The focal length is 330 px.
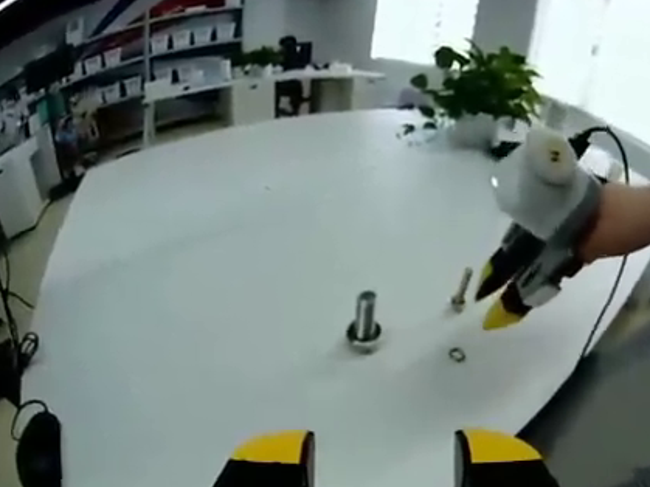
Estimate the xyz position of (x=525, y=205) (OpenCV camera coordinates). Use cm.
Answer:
(13.6, -3.0, 19.5)

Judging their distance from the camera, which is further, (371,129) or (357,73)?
(357,73)

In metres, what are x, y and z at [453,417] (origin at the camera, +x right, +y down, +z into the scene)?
(0.115, 0.160, 0.254)

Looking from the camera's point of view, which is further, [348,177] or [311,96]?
[311,96]

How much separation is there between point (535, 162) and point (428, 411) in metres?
0.23

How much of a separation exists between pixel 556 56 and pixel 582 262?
105.20 inches

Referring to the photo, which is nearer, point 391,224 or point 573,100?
point 391,224

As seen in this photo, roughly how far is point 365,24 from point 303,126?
392.6 cm

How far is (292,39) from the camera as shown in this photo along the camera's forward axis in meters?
3.59

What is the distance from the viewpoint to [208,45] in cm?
441.4

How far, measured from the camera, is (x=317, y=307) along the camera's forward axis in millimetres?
380

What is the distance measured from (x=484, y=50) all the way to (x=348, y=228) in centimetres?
285.2

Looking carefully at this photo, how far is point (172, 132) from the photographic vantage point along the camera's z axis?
415.3cm

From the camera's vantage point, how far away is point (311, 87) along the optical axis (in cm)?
403.1

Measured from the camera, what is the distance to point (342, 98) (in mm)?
3513

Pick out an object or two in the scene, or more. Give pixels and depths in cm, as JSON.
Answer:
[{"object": "green potted plant", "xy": [486, 82], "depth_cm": 78.5}, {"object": "broad white round-edged desk", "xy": [203, 265], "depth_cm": 45.3}]

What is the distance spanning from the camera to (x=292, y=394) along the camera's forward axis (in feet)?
0.94

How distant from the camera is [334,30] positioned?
176.62 inches
